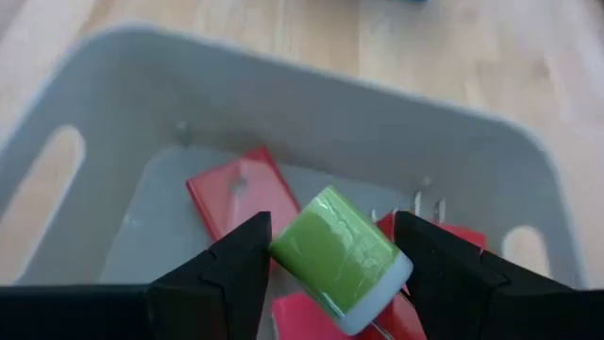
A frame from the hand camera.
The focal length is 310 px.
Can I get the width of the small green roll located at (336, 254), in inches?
Just about 1.3 inches.
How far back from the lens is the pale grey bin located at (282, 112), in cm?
The pale grey bin located at (282, 112) sits about 15.5 centimeters away.
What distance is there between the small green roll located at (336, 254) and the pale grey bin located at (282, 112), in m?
Somewhere around 0.092 meters.
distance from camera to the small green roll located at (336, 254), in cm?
It's roughly 8.2 centimeters from the lens.
